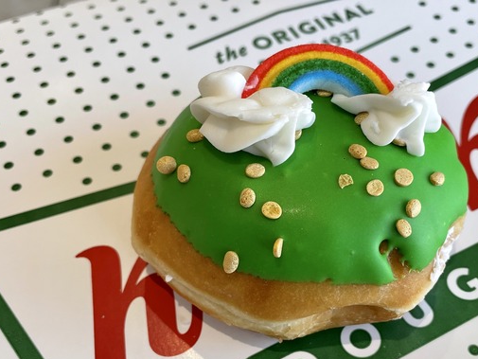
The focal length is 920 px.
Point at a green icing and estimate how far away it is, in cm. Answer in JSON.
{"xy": [313, 201], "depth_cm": 24.1}
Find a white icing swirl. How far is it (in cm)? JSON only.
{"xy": [250, 116], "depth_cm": 23.9}
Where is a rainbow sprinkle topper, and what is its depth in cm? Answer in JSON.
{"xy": [319, 71], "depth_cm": 25.8}
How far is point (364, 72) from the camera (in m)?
0.258
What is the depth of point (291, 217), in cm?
24.0
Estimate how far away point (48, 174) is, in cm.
30.0
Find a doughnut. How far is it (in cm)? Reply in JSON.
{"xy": [302, 195], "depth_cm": 24.1}
